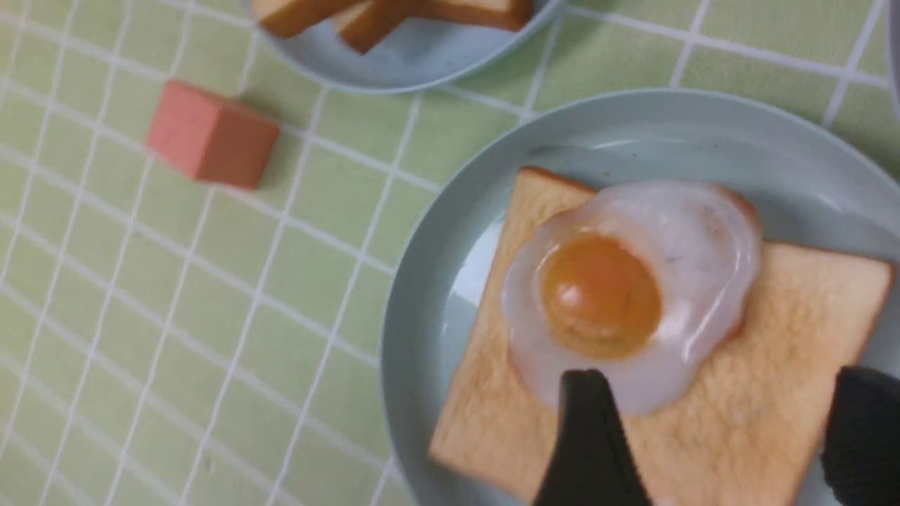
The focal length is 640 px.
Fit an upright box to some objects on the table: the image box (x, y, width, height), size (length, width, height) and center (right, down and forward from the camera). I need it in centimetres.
- red cube: [146, 80, 134, 109], [4.2, 3.8, 3.6], [-10.7, -5.5, 30.3] cm

